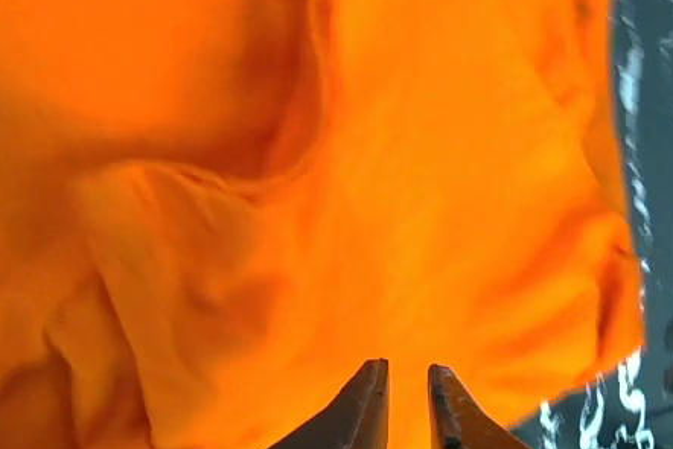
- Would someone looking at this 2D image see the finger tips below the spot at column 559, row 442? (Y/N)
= N
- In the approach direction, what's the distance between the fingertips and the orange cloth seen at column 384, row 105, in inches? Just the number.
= 3.0
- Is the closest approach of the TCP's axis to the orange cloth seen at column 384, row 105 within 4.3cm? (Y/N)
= Y
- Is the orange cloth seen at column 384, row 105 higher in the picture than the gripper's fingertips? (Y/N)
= Y
